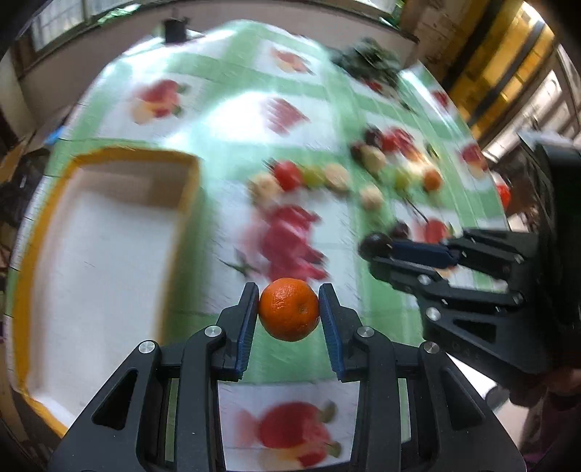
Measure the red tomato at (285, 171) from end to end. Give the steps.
Physical size ≈ 3.1 cm
Endpoints: (279, 162), (296, 188)
Size in pixels = sqrt((296 - 279)^2 + (188 - 162)^2) = 31 px
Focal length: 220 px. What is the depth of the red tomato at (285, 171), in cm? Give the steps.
Distance from the camera = focal length * physical size / size in pixels = 220 * 3.1 / 31 = 22.0 cm
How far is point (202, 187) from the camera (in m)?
0.218
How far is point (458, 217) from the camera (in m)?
0.278
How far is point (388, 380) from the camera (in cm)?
5.3
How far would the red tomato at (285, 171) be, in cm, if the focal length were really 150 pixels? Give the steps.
Distance from the camera = focal length * physical size / size in pixels = 150 * 3.1 / 31 = 15.0 cm
